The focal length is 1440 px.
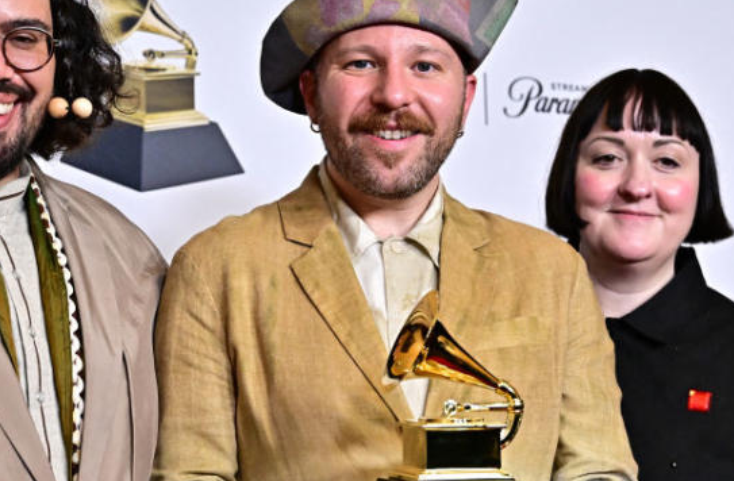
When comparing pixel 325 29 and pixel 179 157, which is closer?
pixel 325 29

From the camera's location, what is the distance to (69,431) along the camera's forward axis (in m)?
1.99

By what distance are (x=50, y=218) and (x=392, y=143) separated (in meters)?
0.54

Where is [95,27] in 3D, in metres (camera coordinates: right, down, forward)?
(-0.45, -0.35, 2.38)

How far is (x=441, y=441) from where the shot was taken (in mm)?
1939

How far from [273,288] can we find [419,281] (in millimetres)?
230

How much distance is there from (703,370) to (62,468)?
1197 mm

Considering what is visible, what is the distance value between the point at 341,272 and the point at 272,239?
0.44 ft

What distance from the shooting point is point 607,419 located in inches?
88.3

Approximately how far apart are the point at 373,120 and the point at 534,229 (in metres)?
0.34

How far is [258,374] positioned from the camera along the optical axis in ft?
7.06

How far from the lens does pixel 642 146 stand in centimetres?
270

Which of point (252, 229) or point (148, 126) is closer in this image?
point (252, 229)

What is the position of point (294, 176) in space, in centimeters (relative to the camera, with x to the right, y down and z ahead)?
(-17, -15, 339)

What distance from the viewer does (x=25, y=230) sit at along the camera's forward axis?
214cm

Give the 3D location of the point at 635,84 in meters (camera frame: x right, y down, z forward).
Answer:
(0.50, -0.29, 2.73)

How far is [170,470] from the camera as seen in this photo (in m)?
2.11

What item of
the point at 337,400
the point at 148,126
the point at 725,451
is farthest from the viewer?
the point at 148,126

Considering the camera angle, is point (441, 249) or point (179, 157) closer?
point (441, 249)

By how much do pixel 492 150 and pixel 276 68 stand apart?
1.39m

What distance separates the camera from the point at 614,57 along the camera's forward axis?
152 inches

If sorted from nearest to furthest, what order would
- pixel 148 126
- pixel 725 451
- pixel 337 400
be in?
pixel 337 400
pixel 725 451
pixel 148 126

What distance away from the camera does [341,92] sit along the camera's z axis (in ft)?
7.32
